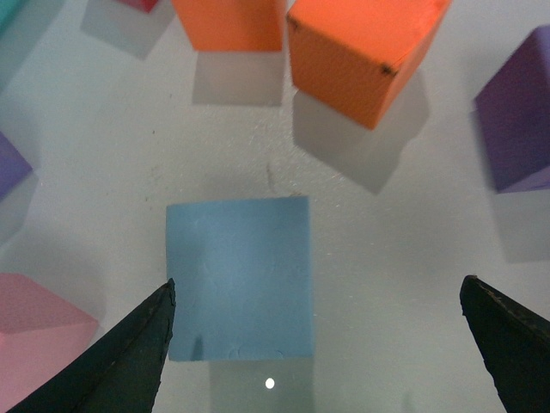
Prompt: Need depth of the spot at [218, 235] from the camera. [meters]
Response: It's roughly 0.135 meters from the lens.

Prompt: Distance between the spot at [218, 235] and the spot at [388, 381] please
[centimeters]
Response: 12.2 centimeters or so.

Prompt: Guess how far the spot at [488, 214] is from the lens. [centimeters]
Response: It's 19.2 centimeters away.

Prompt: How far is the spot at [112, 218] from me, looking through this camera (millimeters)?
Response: Close to 215 millimeters.

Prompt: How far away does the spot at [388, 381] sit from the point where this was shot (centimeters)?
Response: About 17.8 centimeters.

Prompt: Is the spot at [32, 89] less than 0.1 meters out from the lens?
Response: No.

